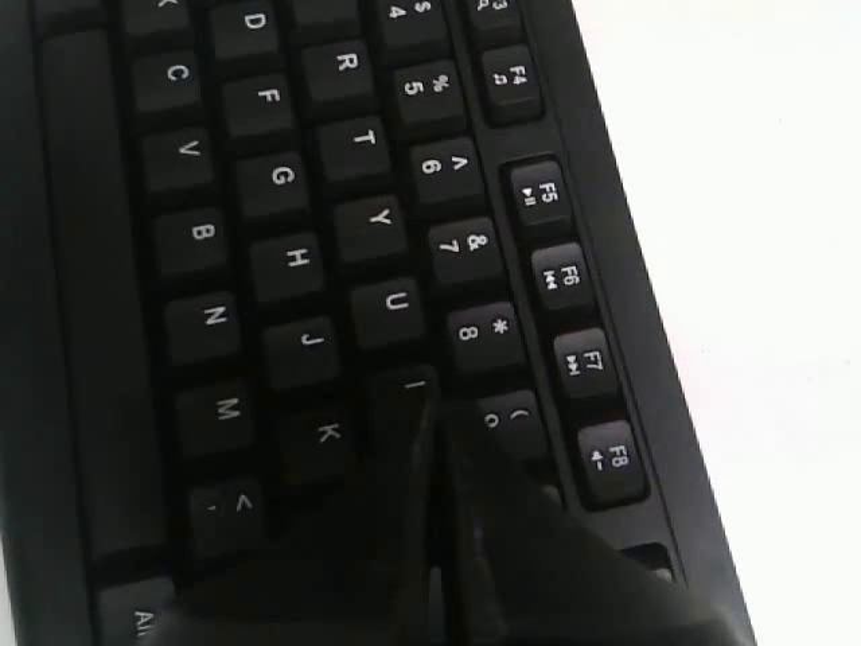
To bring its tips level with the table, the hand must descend 2.6 centimeters.
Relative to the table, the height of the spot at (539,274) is 1.6 centimeters.
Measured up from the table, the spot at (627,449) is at 1.6 centimeters.
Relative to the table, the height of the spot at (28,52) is 0.0 centimeters.
